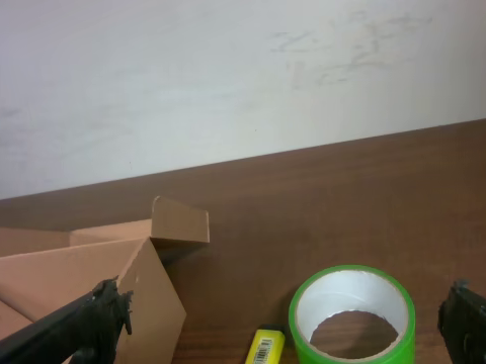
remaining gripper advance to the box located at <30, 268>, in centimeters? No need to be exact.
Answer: About 16 cm.
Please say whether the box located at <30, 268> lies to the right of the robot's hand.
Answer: No.
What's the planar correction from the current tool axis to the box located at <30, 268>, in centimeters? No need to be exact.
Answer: 23 cm left, 12 cm down.
